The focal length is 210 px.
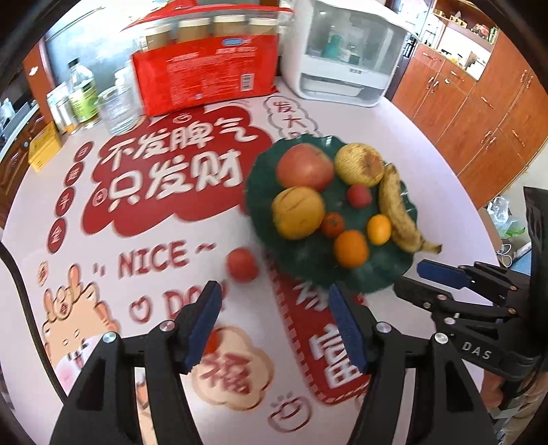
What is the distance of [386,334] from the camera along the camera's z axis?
0.218 ft

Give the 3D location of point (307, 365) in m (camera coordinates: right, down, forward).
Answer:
(0.035, 0.133, 0.178)

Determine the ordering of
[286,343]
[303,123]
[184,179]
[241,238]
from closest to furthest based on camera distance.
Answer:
1. [286,343]
2. [241,238]
3. [184,179]
4. [303,123]

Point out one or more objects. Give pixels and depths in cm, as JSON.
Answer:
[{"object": "red tomato-like fruit", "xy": [242, 264], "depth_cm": 19.1}]

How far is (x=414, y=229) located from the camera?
210mm

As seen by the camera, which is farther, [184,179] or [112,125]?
[112,125]

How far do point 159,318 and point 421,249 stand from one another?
30.1 centimetres

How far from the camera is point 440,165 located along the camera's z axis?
38.0 cm

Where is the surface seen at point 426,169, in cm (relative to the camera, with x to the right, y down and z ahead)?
(33.3, -13.5, 35.3)

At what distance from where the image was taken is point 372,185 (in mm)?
257

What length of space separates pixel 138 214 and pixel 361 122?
0.462m

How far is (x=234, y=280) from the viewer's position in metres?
0.212

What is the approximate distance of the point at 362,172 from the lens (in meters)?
0.244

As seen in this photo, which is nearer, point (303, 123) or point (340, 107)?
point (303, 123)

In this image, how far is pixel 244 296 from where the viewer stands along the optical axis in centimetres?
20.5

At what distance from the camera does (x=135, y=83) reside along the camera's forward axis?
10.19 inches

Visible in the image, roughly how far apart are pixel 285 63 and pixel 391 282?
486 mm

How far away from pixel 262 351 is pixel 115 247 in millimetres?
211
